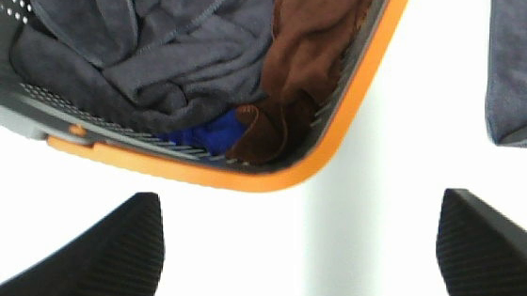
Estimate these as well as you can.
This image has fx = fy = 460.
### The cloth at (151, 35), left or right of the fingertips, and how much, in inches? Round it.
left: 5 inches

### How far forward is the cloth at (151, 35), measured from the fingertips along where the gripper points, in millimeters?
approx. 271 millimeters

